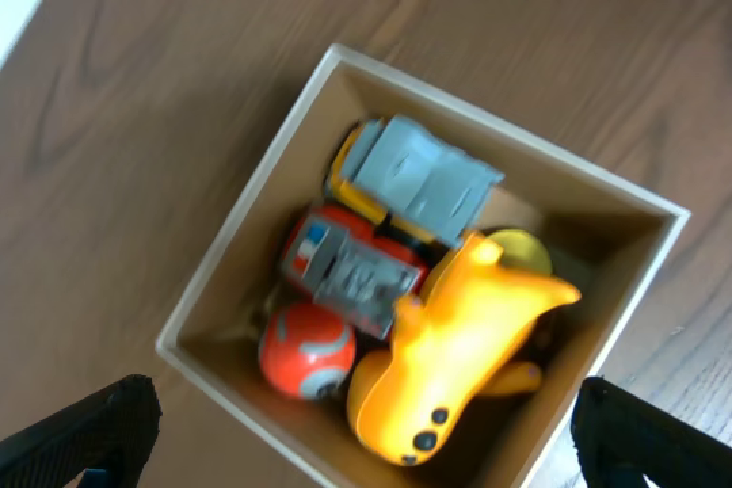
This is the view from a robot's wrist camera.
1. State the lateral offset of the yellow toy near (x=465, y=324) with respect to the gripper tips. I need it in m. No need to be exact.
Right by 0.05 m.
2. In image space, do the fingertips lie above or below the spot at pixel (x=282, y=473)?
Above.
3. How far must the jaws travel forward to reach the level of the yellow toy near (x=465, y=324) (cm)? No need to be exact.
11 cm.
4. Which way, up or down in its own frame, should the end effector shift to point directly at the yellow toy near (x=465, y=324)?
Down.
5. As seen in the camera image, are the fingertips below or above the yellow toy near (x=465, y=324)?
Below.
